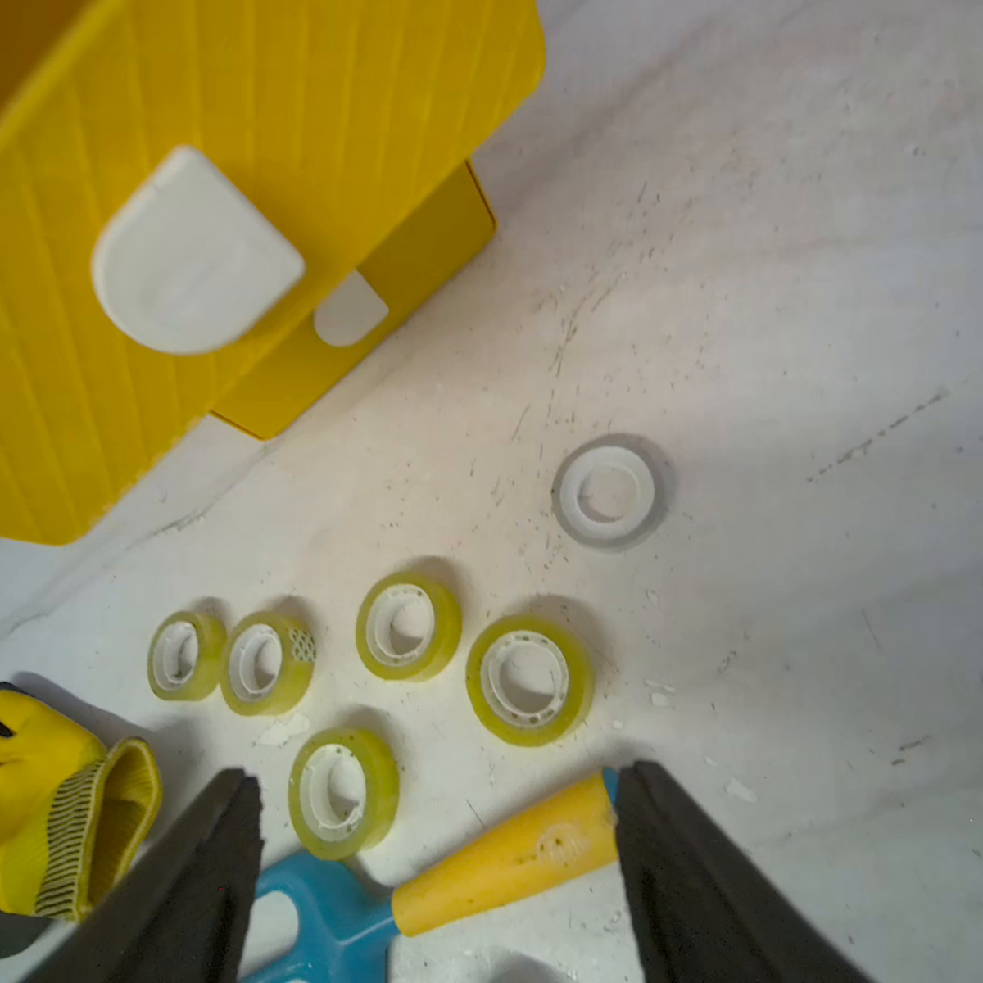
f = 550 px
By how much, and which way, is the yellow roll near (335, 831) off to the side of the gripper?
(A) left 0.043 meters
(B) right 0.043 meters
A

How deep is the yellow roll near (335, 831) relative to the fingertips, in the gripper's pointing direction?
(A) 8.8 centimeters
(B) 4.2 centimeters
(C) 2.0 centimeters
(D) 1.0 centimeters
A

